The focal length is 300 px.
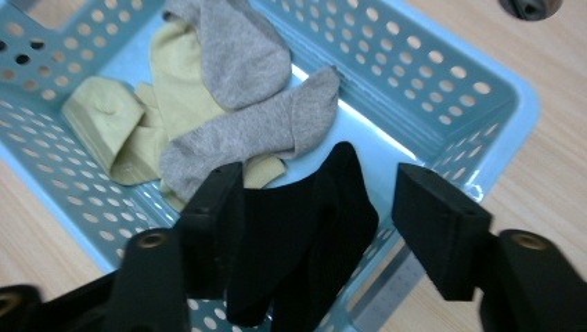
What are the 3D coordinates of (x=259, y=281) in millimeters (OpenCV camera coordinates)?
(-19, 67, 174)

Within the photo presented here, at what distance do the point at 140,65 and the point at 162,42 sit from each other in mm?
29

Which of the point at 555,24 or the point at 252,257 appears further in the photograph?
the point at 555,24

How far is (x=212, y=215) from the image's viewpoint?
6.9cm

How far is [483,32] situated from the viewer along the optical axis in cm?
24.1

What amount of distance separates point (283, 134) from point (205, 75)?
0.269 ft

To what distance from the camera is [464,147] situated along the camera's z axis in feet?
0.58

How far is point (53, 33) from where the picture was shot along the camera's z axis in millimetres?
220

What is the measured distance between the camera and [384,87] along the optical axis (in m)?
0.23

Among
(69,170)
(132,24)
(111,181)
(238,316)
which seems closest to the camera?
(238,316)

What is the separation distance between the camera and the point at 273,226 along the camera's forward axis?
0.20 metres

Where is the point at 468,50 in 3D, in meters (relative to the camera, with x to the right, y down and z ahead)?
(0.090, -0.059, 0.154)

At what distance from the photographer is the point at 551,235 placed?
21.0cm

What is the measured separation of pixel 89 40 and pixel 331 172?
22.2 cm

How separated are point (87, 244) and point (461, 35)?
297 millimetres

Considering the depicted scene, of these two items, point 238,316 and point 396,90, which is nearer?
point 238,316

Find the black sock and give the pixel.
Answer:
(305,235)

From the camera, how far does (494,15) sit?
0.24 metres
